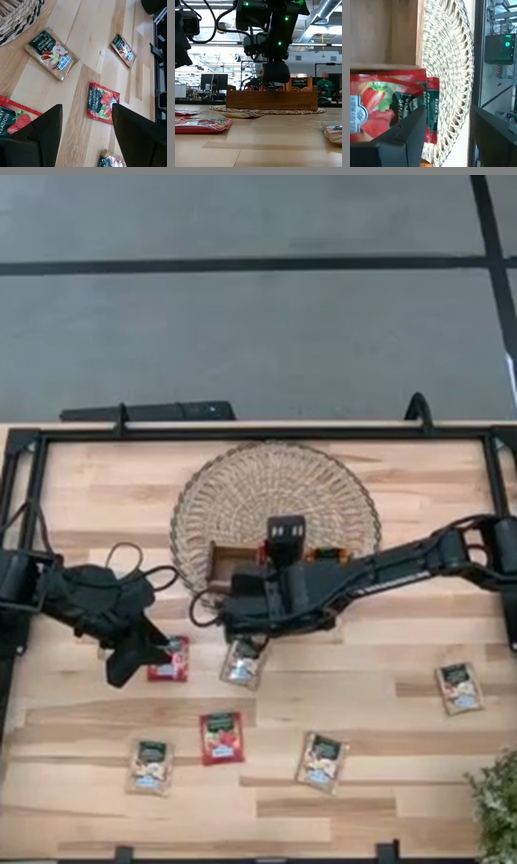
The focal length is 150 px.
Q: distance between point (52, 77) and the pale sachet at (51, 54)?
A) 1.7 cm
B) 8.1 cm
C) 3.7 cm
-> C)
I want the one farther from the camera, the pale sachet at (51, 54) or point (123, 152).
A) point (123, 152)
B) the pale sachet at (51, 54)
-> B)
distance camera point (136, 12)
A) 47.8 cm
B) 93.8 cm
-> A)
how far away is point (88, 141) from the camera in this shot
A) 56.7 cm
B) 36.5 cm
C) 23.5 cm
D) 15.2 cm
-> C)
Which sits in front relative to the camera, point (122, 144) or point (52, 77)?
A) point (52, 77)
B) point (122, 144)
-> B)
